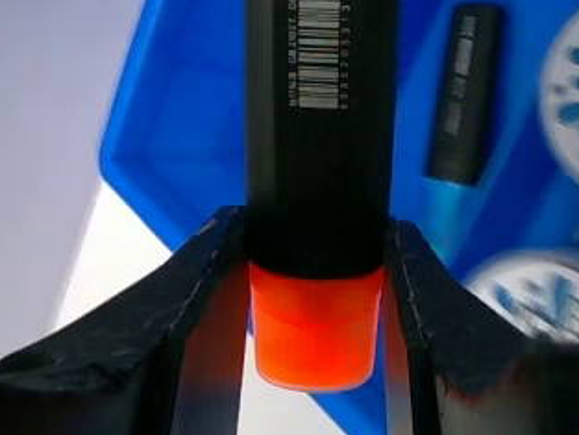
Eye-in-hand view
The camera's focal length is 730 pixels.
From this vantage point, how far off is point (23, 391)? Tell me briefly. Around 0.046 meters.
What is the depth separation between point (235, 389) and point (150, 56), the farther of the two? Tell me briefly. Looks like 0.198 meters.
what depth is the blue tray at (182, 73) at
Tell me briefly. Maybe 0.341 meters.
Measure point (171, 198) to the blue tray at (182, 73), straight line. Tell me briefly. Somewhere around 0.060 meters.
Would you say point (407, 434) sits under 0.06 meters away from the camera? no
